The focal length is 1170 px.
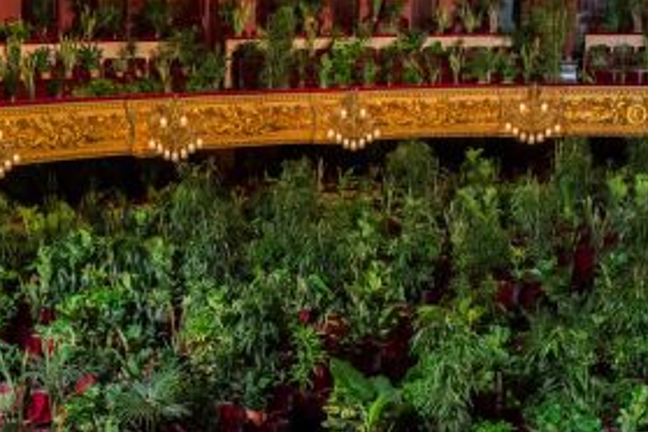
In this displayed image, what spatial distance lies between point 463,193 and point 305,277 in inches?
201

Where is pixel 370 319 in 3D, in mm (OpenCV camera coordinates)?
(536, 1216, 13864)

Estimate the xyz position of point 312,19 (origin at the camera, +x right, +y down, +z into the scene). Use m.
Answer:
(-0.28, -3.91, 24.14)

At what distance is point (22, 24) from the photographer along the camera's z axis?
20.1 metres

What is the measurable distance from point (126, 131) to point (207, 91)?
1.94 m

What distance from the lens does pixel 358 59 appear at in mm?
23591

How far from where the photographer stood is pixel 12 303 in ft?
45.6

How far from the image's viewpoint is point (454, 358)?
11.5 metres

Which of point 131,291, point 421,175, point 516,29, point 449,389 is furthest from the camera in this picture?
point 516,29

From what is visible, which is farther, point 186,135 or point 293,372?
point 186,135

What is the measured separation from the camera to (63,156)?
1971 centimetres

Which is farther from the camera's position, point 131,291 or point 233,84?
point 233,84

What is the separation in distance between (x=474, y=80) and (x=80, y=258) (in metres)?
11.6

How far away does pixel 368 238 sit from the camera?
16.6 metres

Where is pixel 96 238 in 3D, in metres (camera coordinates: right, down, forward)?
(-3.21, 0.30, 16.35)

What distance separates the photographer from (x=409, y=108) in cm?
2391

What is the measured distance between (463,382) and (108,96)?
1097cm

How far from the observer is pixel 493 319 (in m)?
14.2

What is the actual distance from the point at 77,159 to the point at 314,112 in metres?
5.08

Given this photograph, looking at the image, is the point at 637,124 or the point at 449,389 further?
the point at 637,124

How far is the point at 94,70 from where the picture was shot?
20671 mm

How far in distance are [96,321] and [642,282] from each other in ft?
20.6

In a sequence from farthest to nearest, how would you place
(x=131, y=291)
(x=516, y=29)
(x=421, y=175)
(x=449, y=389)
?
(x=516, y=29) > (x=421, y=175) > (x=131, y=291) > (x=449, y=389)
